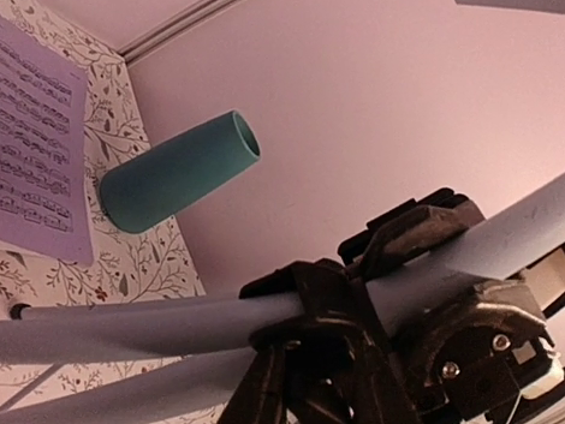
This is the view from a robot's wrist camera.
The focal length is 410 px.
the sheet music at pixel column 11, row 171 less than 160 millimetres from the end effector fingertips
Reply YES or NO.

NO

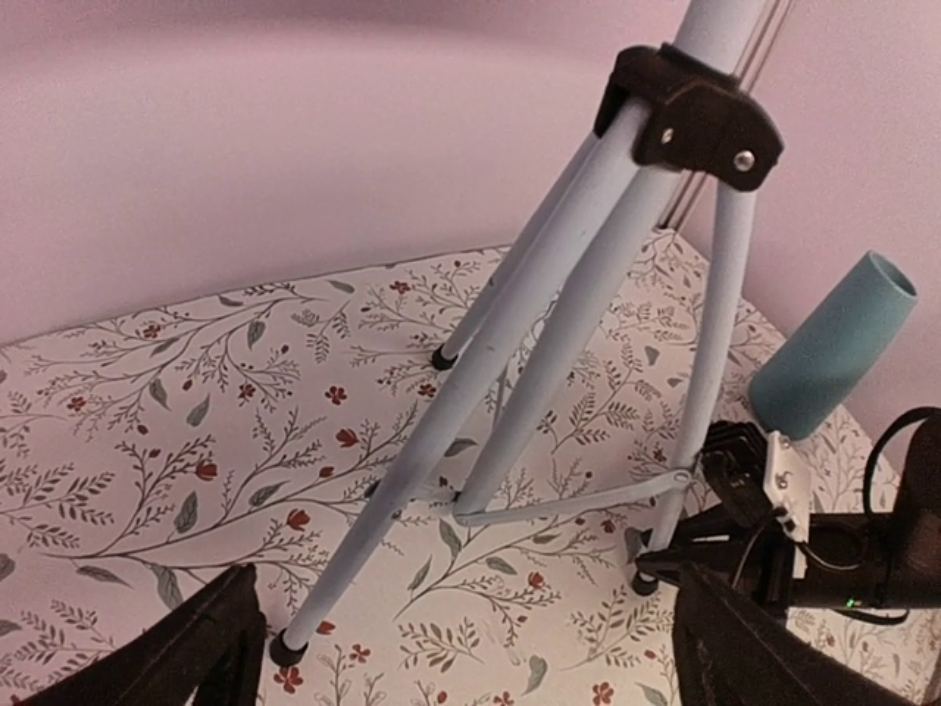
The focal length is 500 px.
the tripod leg at pixel column 599, row 272 less than 300 millimetres from the end effector fingertips
Reply YES or NO.

YES

